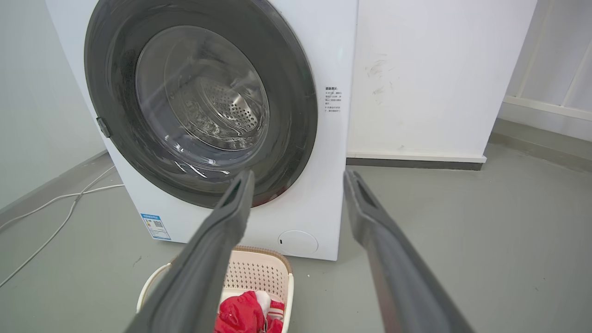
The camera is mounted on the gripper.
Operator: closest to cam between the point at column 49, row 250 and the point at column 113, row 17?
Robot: the point at column 113, row 17
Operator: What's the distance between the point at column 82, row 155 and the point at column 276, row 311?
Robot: about 130.9 cm
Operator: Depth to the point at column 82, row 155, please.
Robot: about 117.1 cm
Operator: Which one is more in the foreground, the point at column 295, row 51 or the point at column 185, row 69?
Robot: the point at column 295, row 51
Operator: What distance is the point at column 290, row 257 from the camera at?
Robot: about 71.1 cm
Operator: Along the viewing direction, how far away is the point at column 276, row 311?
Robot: about 53.2 cm
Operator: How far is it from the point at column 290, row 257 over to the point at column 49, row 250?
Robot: about 86.8 cm
